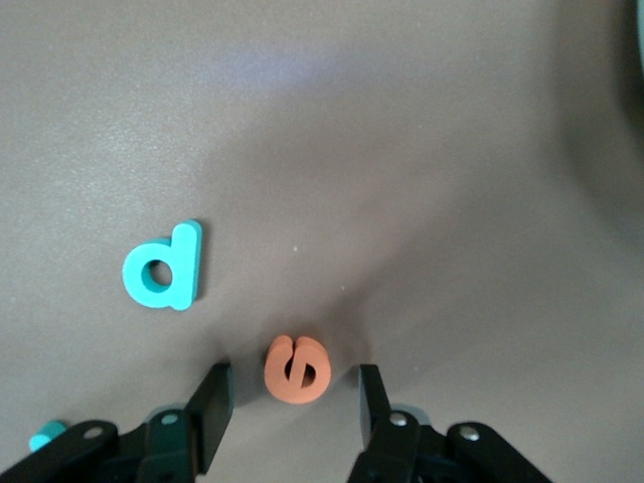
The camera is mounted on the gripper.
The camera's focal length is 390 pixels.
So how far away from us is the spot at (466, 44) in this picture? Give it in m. 0.130 m
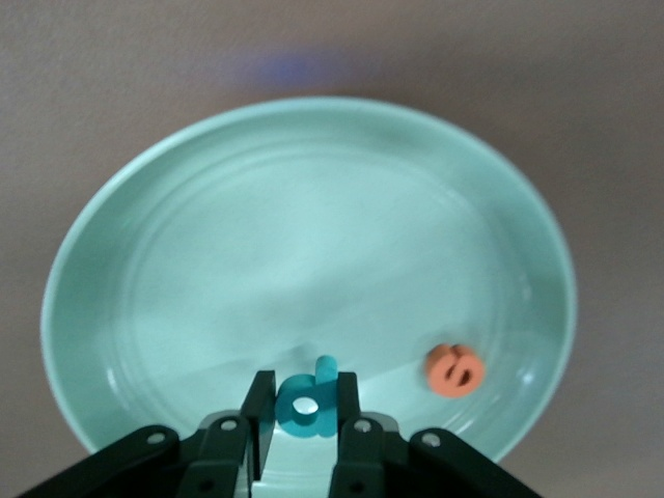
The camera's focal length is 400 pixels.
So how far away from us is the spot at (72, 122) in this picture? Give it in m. 0.134 m
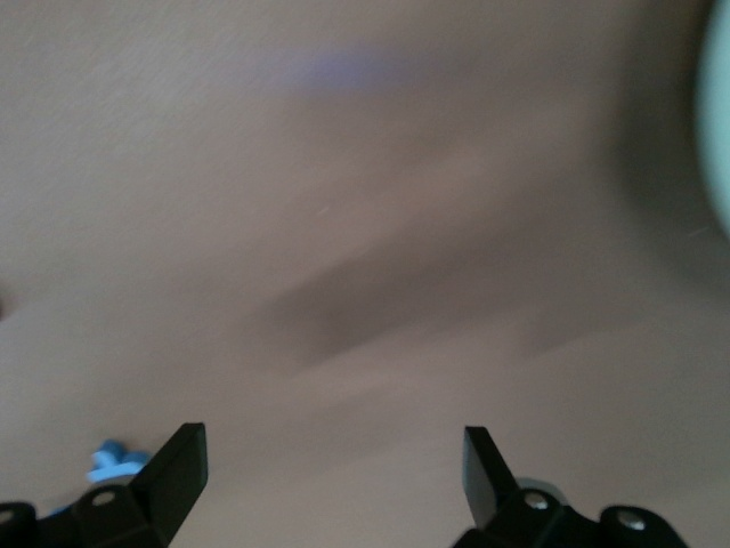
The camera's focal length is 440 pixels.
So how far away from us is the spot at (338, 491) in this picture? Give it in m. 0.249 m
